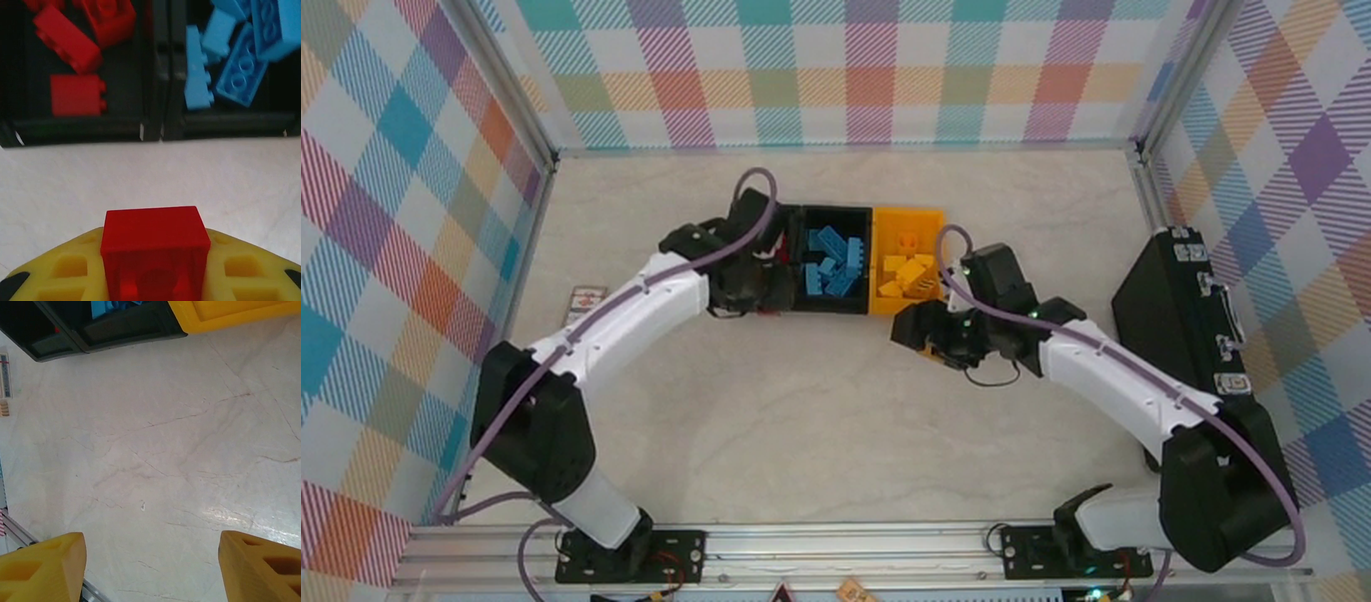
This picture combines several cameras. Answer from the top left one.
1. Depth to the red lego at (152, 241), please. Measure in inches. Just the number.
2.7
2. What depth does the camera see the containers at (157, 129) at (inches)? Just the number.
7.2
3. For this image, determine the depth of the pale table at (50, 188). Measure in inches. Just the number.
8.6
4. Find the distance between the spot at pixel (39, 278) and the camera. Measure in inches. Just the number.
2.3
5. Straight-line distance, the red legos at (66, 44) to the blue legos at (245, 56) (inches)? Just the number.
5.8
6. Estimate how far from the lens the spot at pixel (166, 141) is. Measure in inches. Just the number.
7.6
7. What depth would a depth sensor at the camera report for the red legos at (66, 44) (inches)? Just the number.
7.4
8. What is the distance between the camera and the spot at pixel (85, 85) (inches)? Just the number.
8.0
